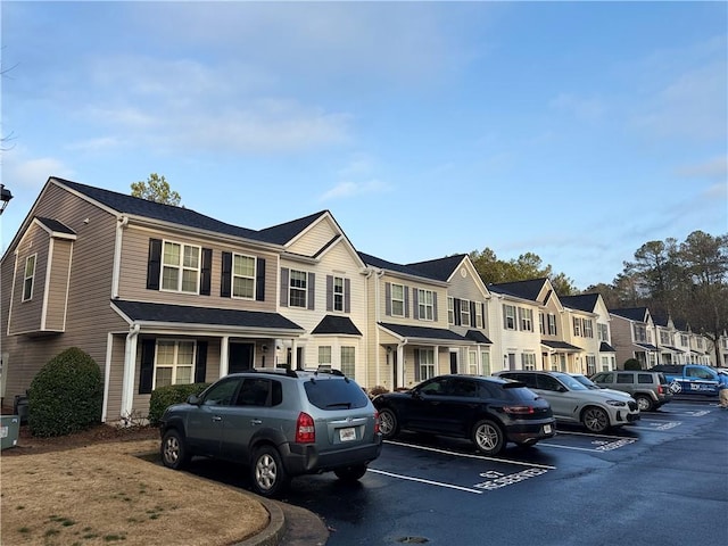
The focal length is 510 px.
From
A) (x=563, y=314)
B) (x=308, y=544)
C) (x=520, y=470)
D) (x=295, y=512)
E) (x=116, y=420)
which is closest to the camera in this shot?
(x=308, y=544)

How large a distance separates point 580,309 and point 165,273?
42137 mm

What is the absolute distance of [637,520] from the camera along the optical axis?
21.6ft

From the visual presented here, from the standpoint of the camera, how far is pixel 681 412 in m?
22.1

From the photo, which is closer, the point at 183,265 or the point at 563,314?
the point at 183,265

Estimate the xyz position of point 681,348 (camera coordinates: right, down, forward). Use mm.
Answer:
(44103, 10493, 71312)

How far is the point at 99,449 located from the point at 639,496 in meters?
10.1

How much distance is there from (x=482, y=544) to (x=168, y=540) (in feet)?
10.9

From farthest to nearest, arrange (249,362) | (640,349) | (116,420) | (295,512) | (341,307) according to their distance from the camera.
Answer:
(640,349), (341,307), (249,362), (116,420), (295,512)

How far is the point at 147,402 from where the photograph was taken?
15.3 metres

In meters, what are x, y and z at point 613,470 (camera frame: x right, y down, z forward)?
(4.74, 3.75, 9.76)

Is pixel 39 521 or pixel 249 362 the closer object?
pixel 39 521

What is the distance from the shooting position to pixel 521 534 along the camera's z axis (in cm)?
600

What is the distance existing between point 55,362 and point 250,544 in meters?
11.3

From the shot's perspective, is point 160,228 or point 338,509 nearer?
point 338,509

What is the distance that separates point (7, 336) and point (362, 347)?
1448 cm

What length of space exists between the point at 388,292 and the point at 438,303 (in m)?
4.77

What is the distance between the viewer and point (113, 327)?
14828 mm

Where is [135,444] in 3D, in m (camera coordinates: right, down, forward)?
(-5.08, 3.82, 11.46)

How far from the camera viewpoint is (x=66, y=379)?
44.5ft

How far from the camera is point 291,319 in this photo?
20719mm

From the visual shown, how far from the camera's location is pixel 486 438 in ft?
36.5

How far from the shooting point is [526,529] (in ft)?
20.2
